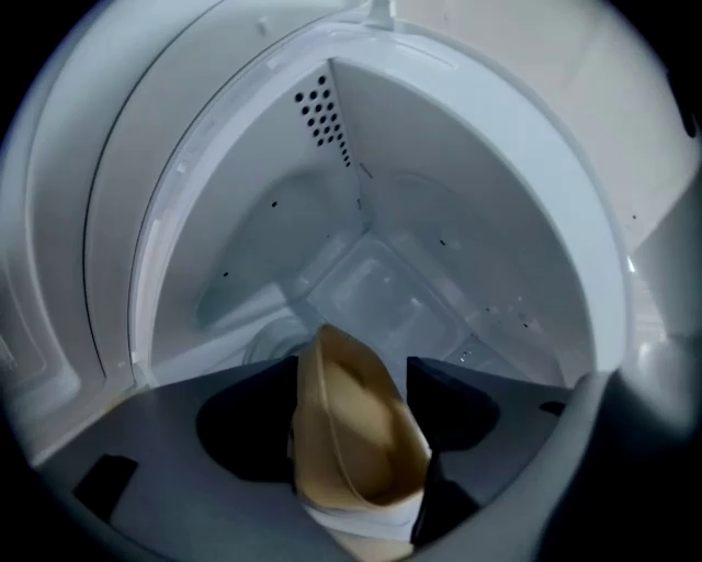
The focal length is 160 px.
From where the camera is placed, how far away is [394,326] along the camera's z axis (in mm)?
259

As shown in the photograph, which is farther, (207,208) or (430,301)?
(430,301)

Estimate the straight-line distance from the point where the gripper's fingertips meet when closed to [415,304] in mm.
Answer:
170

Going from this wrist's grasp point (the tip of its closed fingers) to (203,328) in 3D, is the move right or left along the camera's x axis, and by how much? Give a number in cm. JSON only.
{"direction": "left", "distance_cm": 11.3}

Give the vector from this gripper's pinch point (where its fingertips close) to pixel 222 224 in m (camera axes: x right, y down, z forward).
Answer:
(-0.057, -0.075, -0.059)

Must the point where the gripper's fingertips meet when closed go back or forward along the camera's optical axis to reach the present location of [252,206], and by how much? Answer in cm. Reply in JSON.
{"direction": "back", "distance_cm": 4.9}

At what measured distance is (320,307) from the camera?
0.263m

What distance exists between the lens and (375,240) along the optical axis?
25.4 cm

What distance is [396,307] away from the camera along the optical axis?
25.8 centimetres

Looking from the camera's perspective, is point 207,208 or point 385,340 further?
point 385,340

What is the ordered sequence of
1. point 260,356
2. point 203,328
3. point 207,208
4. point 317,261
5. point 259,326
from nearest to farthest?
point 207,208, point 203,328, point 260,356, point 259,326, point 317,261

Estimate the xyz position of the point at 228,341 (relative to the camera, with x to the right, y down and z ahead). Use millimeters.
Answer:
(-109, 54, 120)

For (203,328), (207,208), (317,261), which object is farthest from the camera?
(317,261)

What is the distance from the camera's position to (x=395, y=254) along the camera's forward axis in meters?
0.250

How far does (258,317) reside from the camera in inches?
6.52

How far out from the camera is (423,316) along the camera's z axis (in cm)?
25.2

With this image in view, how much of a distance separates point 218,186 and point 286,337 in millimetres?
178

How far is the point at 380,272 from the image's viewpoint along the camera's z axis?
258mm

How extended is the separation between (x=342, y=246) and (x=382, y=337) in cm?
15.9

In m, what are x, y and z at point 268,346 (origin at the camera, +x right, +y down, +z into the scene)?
(-0.087, 0.068, 0.152)

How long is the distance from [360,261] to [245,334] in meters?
0.185

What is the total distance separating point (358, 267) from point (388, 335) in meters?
0.122

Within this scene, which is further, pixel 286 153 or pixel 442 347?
pixel 442 347

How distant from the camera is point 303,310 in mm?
249

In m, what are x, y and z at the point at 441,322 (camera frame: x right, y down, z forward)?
(0.144, 0.068, 0.247)

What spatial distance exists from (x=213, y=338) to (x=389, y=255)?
24.1 cm

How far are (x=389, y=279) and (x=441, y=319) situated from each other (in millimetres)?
108
